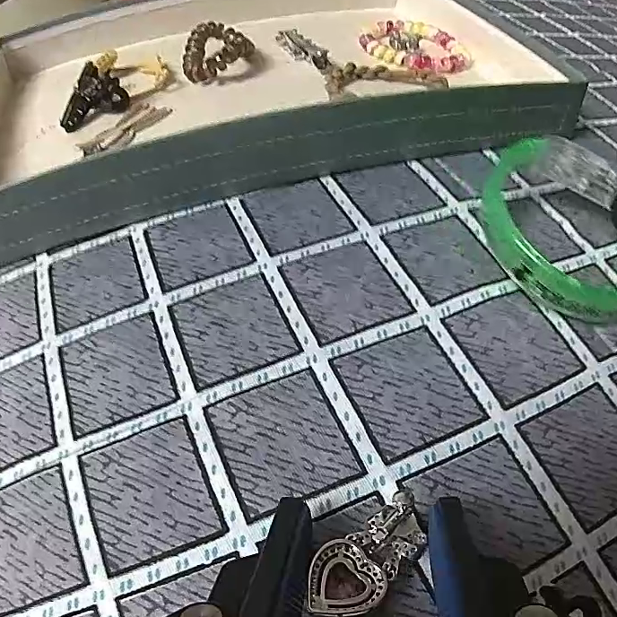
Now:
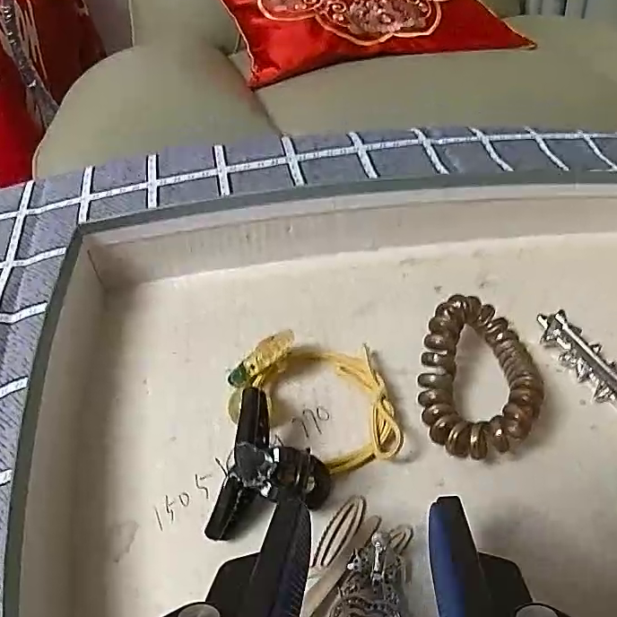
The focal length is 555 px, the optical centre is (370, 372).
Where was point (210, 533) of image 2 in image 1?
[63, 126]
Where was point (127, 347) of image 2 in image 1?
[26, 92]
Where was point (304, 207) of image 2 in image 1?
[130, 10]
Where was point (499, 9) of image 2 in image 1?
out of view
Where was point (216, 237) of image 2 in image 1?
[80, 34]
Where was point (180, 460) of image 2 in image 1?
[52, 117]
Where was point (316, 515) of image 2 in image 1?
[121, 115]
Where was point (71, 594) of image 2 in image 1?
out of view
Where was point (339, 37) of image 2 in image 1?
out of view
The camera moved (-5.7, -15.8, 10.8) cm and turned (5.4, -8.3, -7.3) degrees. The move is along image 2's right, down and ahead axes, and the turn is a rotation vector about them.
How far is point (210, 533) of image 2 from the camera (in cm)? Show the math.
In image 1: (63, 126)
Lens distortion: too large to triangulate
Depth by eye ≈ 14.2 cm
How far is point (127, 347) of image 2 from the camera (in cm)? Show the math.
In image 1: (26, 92)
Lens distortion: too large to triangulate
Depth by eye ≈ 19.1 cm
